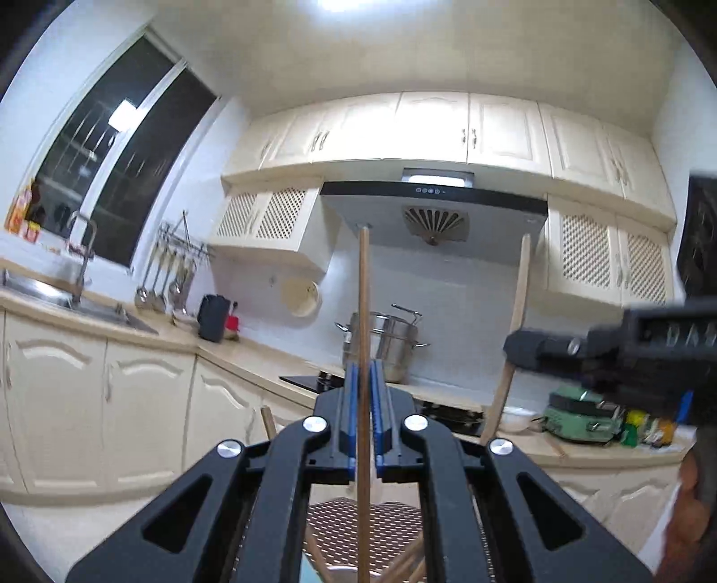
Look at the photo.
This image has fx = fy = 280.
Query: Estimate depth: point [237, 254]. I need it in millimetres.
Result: 1561 mm
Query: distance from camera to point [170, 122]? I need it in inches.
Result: 43.0 in
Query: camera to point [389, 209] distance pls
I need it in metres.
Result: 1.085 m
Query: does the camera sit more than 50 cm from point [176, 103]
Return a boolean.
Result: True
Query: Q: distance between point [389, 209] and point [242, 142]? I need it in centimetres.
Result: 124.1 cm
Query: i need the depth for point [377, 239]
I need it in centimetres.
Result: 141.8 cm
